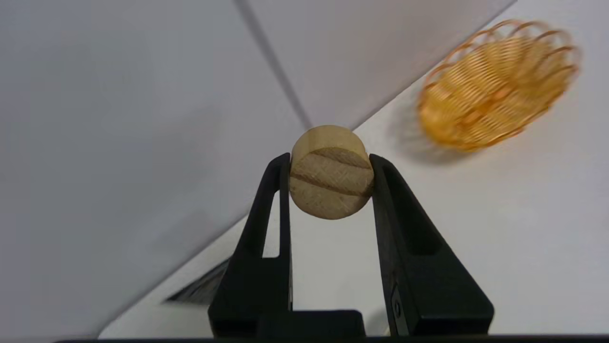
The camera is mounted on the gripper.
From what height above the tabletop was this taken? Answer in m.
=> The camera is at 0.359 m.
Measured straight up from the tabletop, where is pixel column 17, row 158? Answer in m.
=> It's 0.235 m up.
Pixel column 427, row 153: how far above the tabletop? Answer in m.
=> Its height is 0.000 m.
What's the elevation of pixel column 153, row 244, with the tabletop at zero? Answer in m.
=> Its height is 0.072 m.
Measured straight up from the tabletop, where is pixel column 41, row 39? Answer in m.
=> It's 0.279 m up.
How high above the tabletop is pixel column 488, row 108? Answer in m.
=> Its height is 0.024 m.
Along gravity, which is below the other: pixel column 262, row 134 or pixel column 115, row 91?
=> Pixel column 262, row 134 is lower.
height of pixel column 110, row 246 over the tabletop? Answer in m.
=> Its height is 0.112 m.
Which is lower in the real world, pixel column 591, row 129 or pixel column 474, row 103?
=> Pixel column 591, row 129 is lower.
